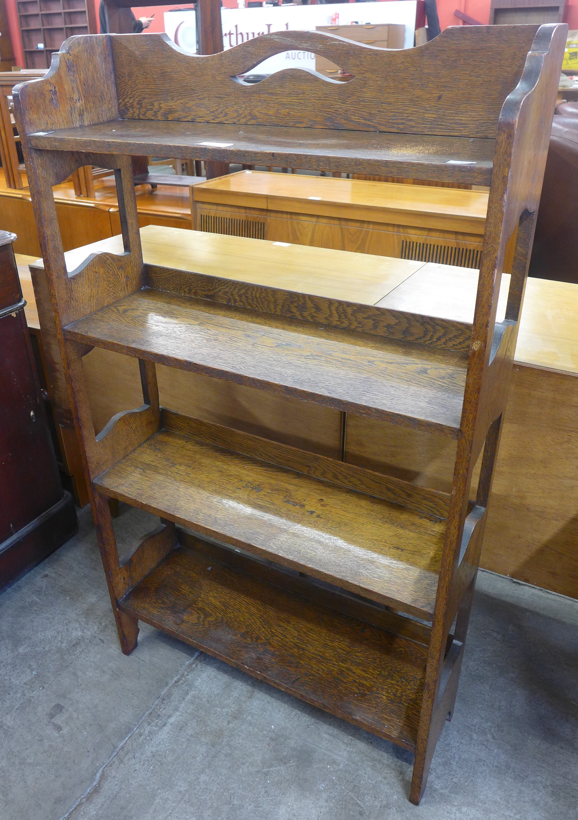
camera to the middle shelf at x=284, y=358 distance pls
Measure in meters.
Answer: Approx. 1.45m
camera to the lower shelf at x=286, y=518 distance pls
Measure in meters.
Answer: Approx. 1.61m
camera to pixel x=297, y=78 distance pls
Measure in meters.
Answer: Approx. 1.37m
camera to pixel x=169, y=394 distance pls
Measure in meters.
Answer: Approx. 2.17m
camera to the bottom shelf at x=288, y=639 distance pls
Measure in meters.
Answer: Approx. 1.75m
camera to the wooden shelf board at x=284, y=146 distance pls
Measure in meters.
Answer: Approx. 1.23m
